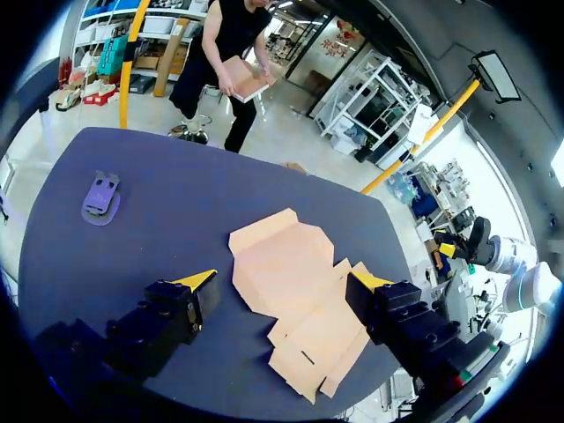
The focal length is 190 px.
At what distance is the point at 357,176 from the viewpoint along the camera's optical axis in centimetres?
278.3

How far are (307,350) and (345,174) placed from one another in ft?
8.381

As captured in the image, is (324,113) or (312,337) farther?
(324,113)

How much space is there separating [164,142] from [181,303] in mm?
434

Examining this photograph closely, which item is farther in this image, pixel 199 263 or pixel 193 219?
pixel 193 219

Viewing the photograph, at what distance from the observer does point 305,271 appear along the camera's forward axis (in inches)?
14.56

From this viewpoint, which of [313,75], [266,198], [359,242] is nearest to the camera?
[266,198]

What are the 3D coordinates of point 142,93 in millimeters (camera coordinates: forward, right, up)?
(1378, -1629, 1302)

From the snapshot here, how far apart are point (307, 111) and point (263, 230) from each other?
3.384m

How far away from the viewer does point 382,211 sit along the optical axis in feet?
2.475

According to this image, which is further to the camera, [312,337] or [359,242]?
[359,242]

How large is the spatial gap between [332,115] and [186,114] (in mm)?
2502

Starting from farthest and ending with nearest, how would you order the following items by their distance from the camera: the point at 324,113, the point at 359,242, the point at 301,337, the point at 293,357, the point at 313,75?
1. the point at 313,75
2. the point at 324,113
3. the point at 359,242
4. the point at 301,337
5. the point at 293,357

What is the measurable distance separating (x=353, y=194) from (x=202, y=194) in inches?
21.54

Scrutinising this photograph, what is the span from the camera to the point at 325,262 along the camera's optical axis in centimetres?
41.3

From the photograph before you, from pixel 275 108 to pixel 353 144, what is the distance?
146.0 centimetres

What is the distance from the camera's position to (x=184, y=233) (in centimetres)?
28.9

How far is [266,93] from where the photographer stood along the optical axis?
2.939 metres

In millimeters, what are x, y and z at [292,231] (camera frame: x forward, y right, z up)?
(414, 19, -55)

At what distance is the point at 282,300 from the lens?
1.015 ft

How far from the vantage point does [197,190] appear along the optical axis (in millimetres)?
349

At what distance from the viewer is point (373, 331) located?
0.070m

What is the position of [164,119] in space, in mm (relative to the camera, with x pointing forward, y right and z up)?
(1363, -1131, 829)
